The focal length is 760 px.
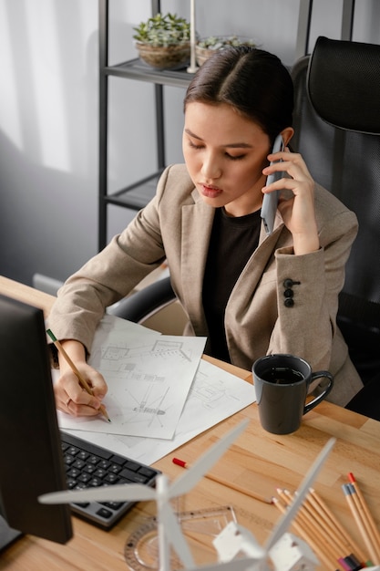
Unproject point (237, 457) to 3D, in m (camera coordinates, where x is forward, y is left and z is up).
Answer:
(1.10, -0.07, -0.25)

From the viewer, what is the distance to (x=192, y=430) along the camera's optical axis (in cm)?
116

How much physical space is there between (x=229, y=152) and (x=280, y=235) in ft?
0.69

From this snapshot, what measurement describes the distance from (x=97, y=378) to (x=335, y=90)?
728mm

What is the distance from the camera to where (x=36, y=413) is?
750 millimetres

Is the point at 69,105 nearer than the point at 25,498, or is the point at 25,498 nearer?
the point at 25,498

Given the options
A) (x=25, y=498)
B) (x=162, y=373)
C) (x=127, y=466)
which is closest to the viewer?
(x=25, y=498)

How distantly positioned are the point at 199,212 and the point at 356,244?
13.4 inches

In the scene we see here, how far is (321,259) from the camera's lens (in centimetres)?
135

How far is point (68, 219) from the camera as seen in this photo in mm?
3096

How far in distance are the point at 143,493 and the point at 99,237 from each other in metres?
2.07

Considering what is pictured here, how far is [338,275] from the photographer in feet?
4.71

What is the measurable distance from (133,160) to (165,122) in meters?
0.23

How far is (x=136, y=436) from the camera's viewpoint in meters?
1.15

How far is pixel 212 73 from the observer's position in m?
1.36

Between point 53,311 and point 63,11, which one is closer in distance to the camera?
point 53,311

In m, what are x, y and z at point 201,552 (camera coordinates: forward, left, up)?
(0.92, -0.01, -0.32)

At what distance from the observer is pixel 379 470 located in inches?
42.3

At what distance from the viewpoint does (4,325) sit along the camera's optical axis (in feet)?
2.34

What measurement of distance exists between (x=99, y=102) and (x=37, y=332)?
5.99 feet

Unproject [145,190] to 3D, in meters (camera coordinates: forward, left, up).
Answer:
(2.64, 0.16, 0.33)

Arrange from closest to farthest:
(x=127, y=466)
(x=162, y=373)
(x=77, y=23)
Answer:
(x=127, y=466)
(x=162, y=373)
(x=77, y=23)

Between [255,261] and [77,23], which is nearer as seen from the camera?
[255,261]
